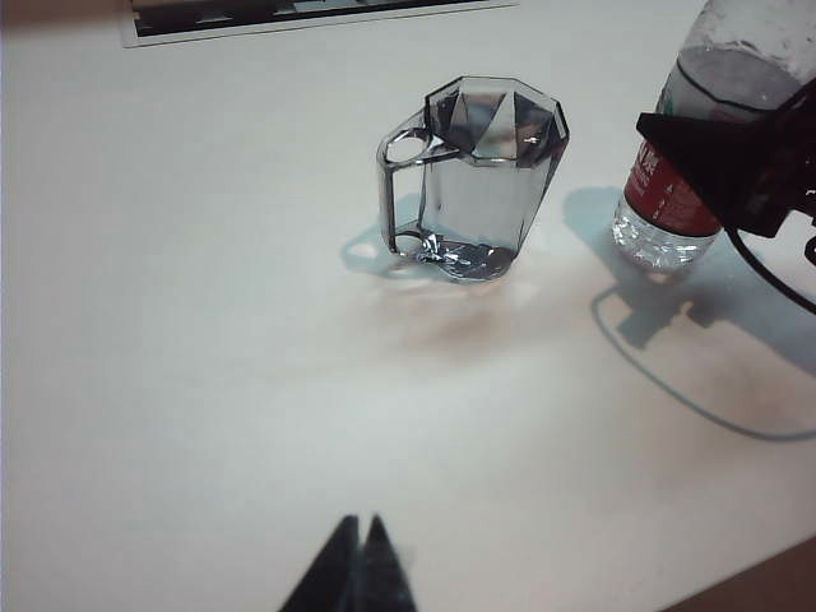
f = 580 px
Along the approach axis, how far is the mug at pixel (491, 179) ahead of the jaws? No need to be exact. 0.24 m
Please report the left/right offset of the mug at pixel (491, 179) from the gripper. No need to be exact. right: 0.05 m
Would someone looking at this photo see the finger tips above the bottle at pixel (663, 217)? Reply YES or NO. NO
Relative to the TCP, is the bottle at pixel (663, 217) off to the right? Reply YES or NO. YES
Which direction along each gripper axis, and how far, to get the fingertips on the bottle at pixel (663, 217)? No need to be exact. right: 0.16 m, down: 0.05 m, forward: 0.28 m
